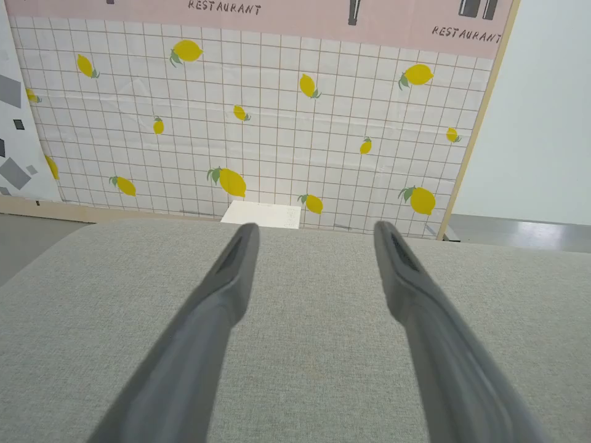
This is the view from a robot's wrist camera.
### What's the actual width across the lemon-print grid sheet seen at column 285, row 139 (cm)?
Looks like 46.0 cm.

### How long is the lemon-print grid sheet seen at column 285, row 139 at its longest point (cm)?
It's 123.3 cm long.

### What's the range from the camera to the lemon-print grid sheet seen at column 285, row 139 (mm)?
Looks like 860 mm.

